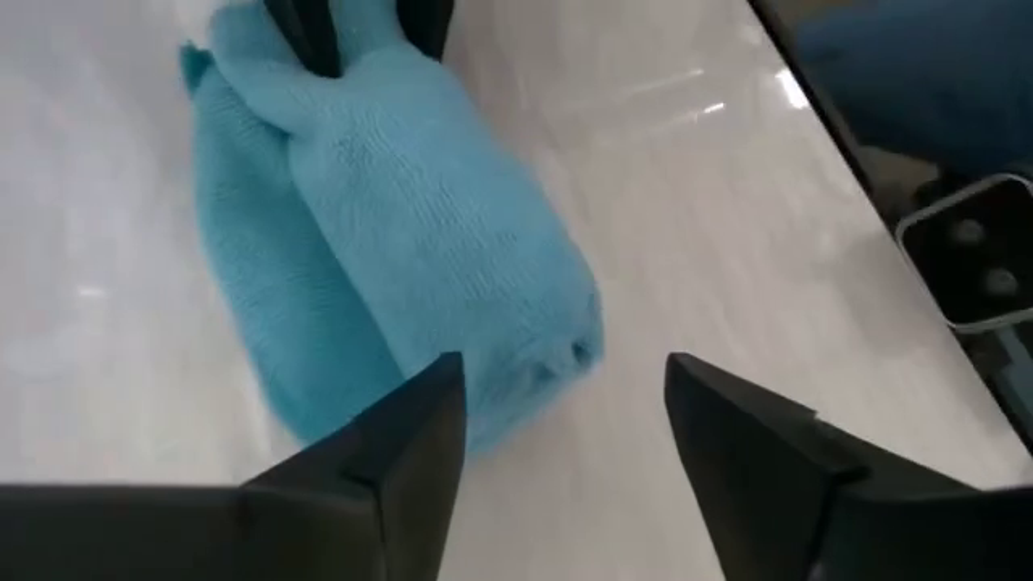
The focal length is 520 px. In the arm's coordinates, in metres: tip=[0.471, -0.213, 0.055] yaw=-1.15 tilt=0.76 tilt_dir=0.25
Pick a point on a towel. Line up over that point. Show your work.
Towel: pixel (417, 263)
Where the gripper would land: (527, 424)
Offset right in the picture: about -0.035 m
Offset up in the picture: about 0.033 m
Picture right, in the arm's axes = (cos(yaw), sin(yaw)) = (cos(-1.15), sin(-1.15)) = (0.408, -0.913)
Picture up, in the arm's axes = (-sin(yaw), cos(yaw)) = (0.913, 0.408)
Move = offset right * picture right + offset up * picture up = -0.035 * (0.408, -0.913) + 0.033 * (0.913, 0.408) = (0.016, 0.045) m
Goal = tip + move = (0.471, -0.213) + (0.016, 0.045) = (0.487, -0.168) m
Distance to move = sqrt(0.016^2 + 0.045^2) = 0.048 m
Lined up before moving (within 0.02 m)? 0.048 >= 0.02, so no
